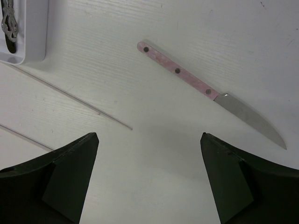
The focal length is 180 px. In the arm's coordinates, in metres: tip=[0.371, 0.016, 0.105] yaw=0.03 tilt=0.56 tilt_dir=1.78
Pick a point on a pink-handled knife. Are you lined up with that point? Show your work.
Pink-handled knife: at (177, 71)
Where the gripper would land: (157, 103)
Gap right in the image ≈ 0.025 m
Gap up in the image ≈ 0.043 m
Image right, in the arm's axes = (cos(yaw), sin(yaw)) = (cos(0.03), sin(0.03)) = (1.000, 0.030)
Image up, in the arm's axes = (-sin(yaw), cos(yaw)) = (-0.030, 1.000)
Move = gap right × image right + gap up × image up = 0.025 × (1.000, 0.030) + 0.043 × (-0.030, 1.000) = (0.024, 0.044) m
Goal = tip + move = (0.371, 0.016) + (0.024, 0.044) = (0.395, 0.060) m
Distance to move = √(0.024² + 0.044²) = 0.050 m
Lined up (within 0.02 m)? 0.050 ≥ 0.02, so no
